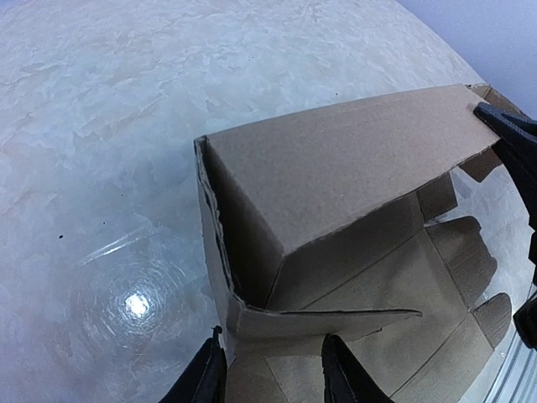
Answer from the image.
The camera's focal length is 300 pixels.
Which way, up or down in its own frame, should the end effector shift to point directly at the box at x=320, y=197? Up.
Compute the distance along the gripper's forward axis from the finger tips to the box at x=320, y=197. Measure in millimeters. 9 millimeters.
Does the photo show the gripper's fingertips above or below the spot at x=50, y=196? Below.
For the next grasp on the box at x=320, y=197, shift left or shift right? Right.
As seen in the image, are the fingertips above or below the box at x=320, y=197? Below.
